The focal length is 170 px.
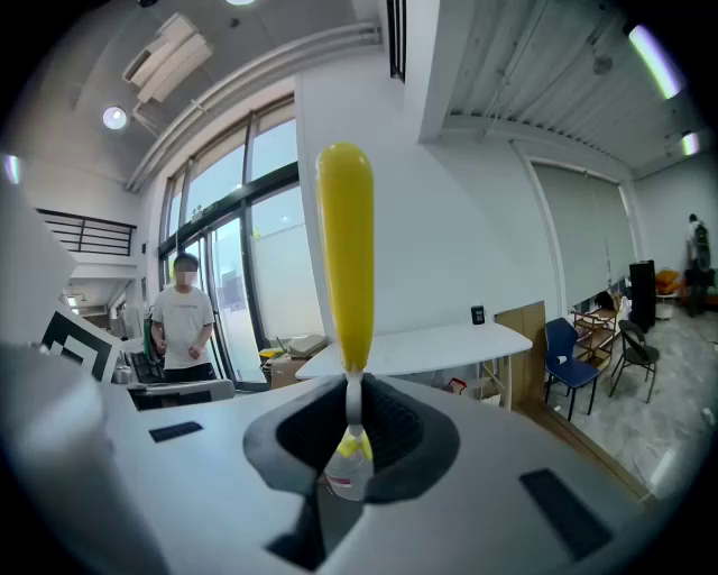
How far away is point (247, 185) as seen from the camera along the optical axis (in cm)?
174.2

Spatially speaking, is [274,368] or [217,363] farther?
[217,363]

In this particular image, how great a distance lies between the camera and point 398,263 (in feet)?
4.158

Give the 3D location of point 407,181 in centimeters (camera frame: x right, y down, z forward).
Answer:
(41.4, -90.5, 124.0)

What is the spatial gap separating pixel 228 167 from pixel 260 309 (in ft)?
7.235

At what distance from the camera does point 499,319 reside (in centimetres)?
115.0

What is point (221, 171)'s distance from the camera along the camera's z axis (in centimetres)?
186.1

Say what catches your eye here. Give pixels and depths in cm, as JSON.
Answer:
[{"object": "long yellow plastic brush", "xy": [346, 253], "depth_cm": 8.1}]

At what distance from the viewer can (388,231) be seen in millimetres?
1275

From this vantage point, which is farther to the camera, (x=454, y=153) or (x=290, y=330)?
(x=290, y=330)

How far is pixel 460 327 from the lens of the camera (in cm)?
99.6

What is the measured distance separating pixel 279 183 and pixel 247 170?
2.313 feet

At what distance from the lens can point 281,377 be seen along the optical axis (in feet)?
3.599

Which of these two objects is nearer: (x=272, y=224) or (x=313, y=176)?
(x=313, y=176)

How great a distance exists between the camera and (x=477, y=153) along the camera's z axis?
1137 millimetres

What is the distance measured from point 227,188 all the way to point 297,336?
229.7 cm

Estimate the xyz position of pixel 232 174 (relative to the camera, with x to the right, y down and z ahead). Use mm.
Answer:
(-1794, -1657, 1821)

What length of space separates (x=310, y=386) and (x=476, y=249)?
1.493 meters
